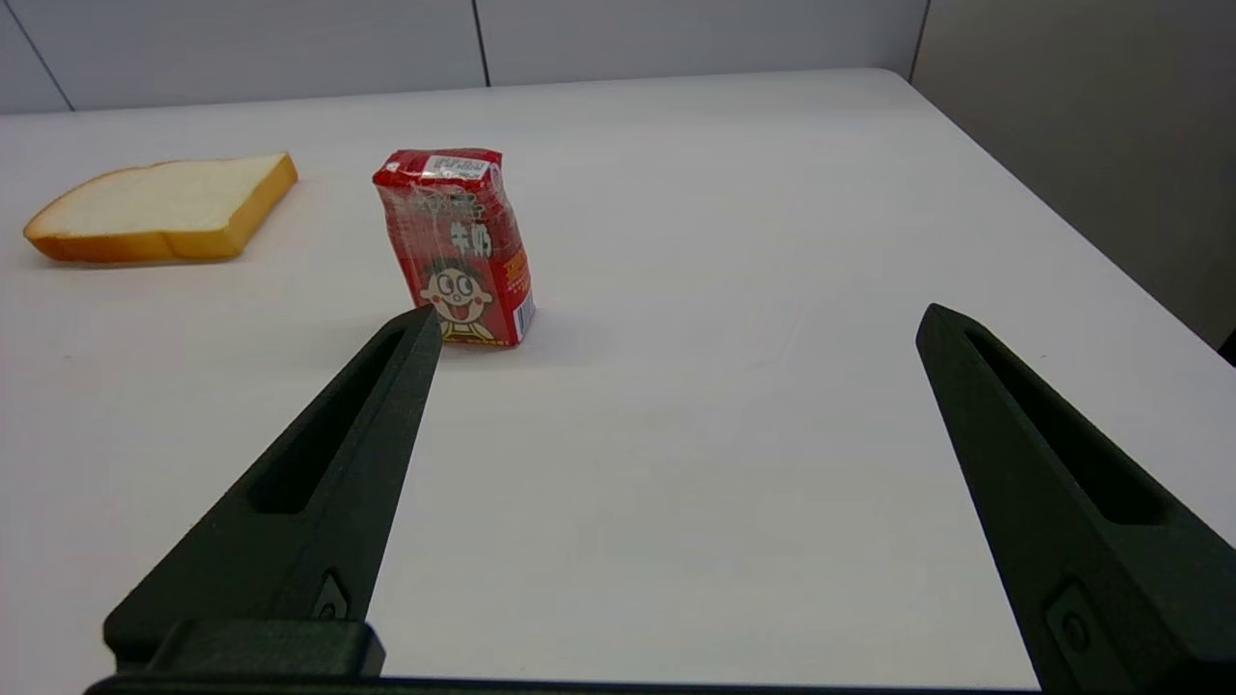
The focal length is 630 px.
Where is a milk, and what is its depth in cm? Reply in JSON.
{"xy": [455, 245], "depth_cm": 25.5}
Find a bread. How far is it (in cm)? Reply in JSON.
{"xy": [164, 207], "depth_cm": 38.2}
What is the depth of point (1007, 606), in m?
0.181
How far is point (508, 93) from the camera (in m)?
0.580
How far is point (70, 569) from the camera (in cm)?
20.9
